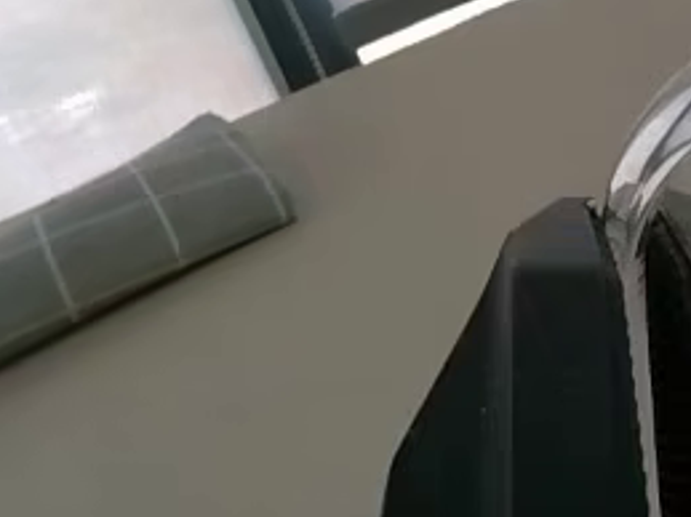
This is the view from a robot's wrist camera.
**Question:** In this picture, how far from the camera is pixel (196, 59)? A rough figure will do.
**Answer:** 0.74 m.

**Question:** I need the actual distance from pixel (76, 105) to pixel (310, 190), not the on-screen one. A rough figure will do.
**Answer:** 0.36 m.

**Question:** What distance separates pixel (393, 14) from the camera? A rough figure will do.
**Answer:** 0.72 m.

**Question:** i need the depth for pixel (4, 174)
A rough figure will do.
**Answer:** 0.74 m.

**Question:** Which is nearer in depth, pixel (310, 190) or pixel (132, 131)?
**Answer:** Pixel (310, 190).

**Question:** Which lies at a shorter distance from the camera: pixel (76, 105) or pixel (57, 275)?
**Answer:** Pixel (57, 275).

